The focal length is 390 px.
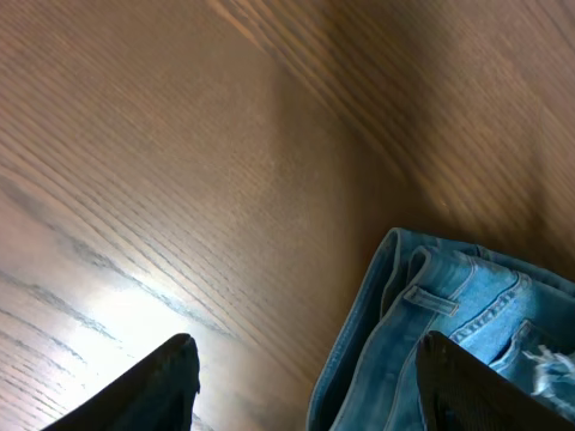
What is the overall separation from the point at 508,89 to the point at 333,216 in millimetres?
193

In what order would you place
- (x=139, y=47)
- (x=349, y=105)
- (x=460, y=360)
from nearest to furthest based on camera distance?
(x=460, y=360)
(x=139, y=47)
(x=349, y=105)

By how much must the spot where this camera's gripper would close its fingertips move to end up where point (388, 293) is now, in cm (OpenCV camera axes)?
(7.2, 2.5, 19.4)

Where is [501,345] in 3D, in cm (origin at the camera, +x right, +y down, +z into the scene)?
(17.2, 10.4, 30.1)

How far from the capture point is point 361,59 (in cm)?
30.5

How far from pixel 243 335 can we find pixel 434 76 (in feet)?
0.858

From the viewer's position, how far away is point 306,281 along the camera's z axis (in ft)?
1.015

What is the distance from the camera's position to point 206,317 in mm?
299

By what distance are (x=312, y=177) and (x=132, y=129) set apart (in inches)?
5.32

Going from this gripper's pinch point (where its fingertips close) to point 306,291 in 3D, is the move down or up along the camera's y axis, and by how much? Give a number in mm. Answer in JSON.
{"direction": "down", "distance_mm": 27}

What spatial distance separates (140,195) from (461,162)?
26.0cm

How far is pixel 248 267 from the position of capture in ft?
0.989

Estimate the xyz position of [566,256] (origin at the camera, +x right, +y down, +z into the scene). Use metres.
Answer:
(0.262, 0.039, 0.349)

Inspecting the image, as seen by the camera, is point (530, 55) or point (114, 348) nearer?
point (114, 348)

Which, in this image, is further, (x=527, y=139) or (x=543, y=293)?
(x=527, y=139)

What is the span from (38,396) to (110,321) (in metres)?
0.072

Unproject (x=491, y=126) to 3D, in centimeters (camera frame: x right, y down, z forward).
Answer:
(17.8, -7.8, 32.8)

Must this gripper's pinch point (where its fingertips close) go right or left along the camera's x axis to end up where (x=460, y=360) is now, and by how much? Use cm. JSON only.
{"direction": "right", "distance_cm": 2.9}

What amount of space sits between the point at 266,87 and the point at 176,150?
0.081 metres

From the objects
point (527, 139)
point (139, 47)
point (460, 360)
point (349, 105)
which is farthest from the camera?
point (527, 139)

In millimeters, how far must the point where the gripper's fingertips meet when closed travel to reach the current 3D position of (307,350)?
231

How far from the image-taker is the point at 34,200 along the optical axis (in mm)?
275

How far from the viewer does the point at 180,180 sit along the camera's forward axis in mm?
289

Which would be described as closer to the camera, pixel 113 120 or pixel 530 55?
pixel 113 120

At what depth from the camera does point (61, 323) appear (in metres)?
0.283

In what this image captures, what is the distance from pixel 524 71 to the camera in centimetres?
32.9

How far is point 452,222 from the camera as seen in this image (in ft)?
1.073
